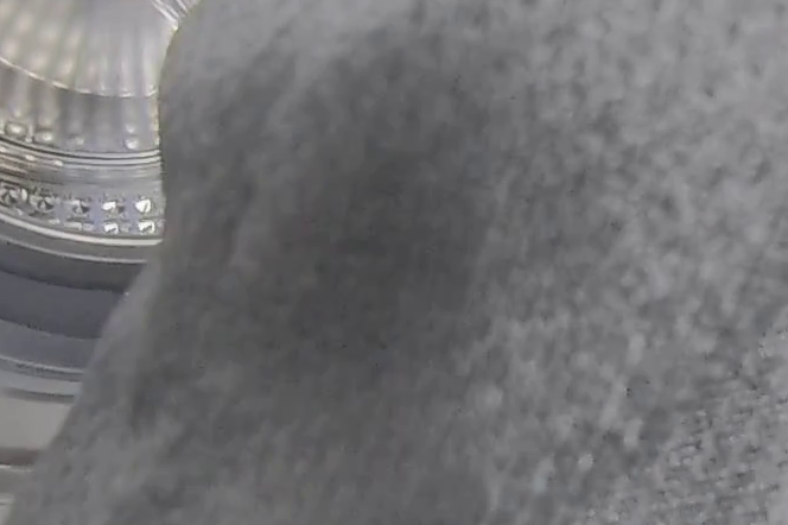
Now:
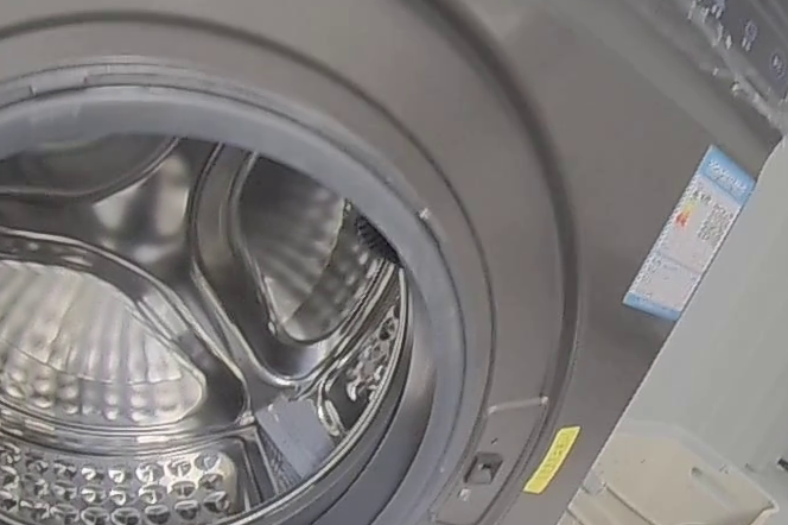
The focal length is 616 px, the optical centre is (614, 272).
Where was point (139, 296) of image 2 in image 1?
out of view
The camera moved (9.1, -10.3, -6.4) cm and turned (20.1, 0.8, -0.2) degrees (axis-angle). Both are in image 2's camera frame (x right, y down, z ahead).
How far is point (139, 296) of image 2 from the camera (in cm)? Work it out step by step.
Same point in image 1: out of view, so can't triangulate
Depth by eye ≈ 46.1 cm
